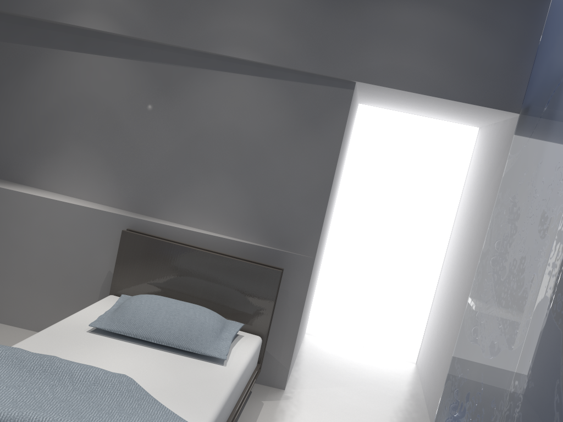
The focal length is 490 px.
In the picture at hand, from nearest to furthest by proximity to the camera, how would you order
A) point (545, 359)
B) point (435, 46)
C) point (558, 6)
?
point (545, 359) → point (558, 6) → point (435, 46)

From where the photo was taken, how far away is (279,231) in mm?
3075

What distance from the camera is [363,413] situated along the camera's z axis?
310cm

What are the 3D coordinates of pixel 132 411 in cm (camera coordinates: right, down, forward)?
(-56, 76, 184)

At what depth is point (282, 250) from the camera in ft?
10.1

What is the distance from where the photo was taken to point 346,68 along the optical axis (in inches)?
113

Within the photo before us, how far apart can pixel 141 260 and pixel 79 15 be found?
1.59m

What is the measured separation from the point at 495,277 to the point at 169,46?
7.68ft

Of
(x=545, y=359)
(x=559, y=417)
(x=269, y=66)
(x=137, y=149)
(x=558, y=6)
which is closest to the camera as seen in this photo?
(x=559, y=417)

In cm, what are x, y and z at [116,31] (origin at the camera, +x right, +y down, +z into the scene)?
(-103, -112, 304)

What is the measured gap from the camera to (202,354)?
2484mm

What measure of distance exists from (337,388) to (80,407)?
6.54 ft

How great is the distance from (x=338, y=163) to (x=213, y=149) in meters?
0.80

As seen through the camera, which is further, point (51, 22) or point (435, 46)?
point (51, 22)

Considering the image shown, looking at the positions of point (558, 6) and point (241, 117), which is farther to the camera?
point (241, 117)

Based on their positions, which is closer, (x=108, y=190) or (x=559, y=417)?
(x=559, y=417)

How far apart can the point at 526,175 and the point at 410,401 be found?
184 cm

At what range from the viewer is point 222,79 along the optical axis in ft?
9.98

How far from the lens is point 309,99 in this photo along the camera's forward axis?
2.96 m

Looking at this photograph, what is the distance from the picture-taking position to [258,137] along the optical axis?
120 inches

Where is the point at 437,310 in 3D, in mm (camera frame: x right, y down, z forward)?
(1203, 763, 3750)

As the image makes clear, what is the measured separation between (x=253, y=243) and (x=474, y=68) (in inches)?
65.5

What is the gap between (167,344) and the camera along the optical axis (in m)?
2.43
